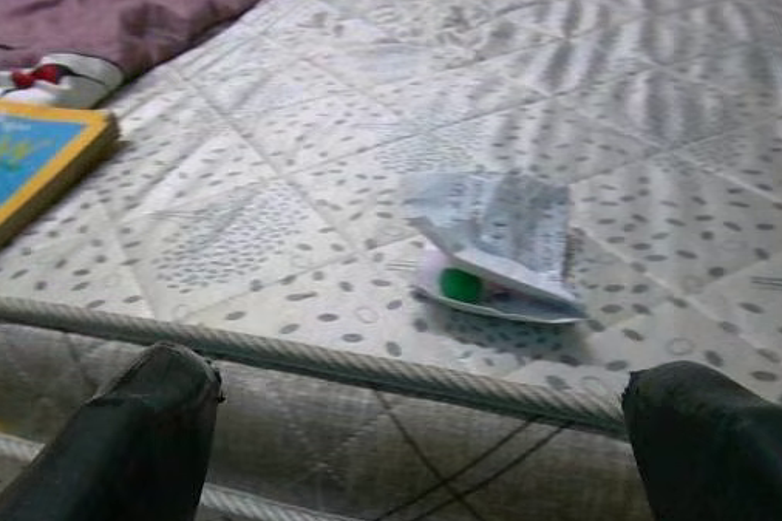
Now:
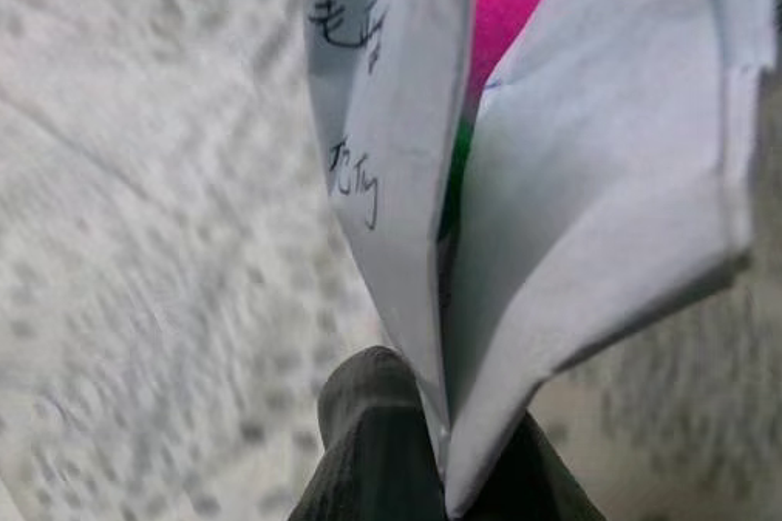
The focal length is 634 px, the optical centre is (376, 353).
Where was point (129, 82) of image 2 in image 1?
[445, 83]
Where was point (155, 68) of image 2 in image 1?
[463, 73]
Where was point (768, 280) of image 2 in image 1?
out of view
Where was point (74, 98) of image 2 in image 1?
[406, 92]
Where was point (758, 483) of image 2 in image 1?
out of view
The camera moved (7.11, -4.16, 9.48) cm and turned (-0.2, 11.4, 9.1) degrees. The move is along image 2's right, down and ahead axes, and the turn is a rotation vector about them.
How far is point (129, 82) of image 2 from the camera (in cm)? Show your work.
Same point in image 1: (445, 83)
Lens distortion: small
Corrected for the turn = (445, 83) rotated by (0.2, -11.4, -9.1) degrees = (275, 82)
Parallax in x = 275 − 129 = 146 px
Pixels from centre = 275 − 376 = -101 px
Depth = (focal length × move right − pixels from centre × move ahead) / parallax = (634 × 7.11 − (-101) × 9.48) / 146 = (4507.74 − (-957.48)) / 146 = 5465.22 / 146 = 37.4 cm
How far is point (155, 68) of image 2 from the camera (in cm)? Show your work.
Same point in image 1: (463, 73)
Lens distortion: small
Corrected for the turn = (463, 73) rotated by (0.2, -11.4, -9.1) degrees = (291, 70)
Parallax in x = 291 − 155 = 136 px
Pixels from centre = 291 − 376 = -85 px
Depth = (focal length × move right − pixels from centre × move ahead) / parallax = (634 × 7.11 − (-85) × 9.48) / 136 = (4507.74 − (-805.8)) / 136 = 5313.54 / 136 = 39.1 cm
